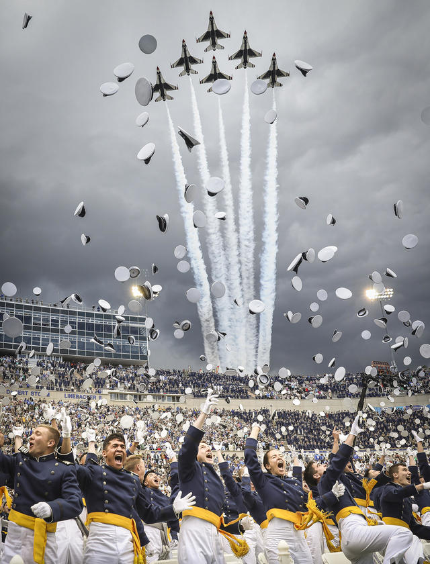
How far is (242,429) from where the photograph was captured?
1533 inches

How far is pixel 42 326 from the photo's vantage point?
62.5 metres

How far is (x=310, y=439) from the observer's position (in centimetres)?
4128

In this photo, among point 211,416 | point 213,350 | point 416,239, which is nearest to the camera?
point 416,239

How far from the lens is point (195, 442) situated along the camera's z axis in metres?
4.93

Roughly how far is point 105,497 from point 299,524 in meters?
2.64

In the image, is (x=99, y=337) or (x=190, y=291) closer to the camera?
(x=190, y=291)

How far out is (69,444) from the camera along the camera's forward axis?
475 centimetres

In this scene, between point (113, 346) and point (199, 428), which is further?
point (113, 346)

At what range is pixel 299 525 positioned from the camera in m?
5.66

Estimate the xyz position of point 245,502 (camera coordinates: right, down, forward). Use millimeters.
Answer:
(459, 3312, 6633)

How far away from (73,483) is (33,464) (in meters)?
0.46

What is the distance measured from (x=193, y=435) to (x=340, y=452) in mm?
2109

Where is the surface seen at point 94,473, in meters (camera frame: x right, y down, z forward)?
(-1.29, 2.04, 4.71)

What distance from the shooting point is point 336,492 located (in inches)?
230

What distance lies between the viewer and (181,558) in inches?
184

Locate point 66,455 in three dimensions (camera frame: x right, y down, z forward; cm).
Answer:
(-158, 185, 470)

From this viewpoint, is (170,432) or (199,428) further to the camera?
(170,432)

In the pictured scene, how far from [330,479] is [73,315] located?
6381 centimetres

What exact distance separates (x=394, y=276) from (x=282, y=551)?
629 inches

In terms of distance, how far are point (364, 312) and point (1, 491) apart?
1975 cm

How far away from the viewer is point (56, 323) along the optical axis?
63.6 m

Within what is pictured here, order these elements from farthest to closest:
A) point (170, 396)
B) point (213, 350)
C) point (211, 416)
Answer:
point (213, 350), point (170, 396), point (211, 416)
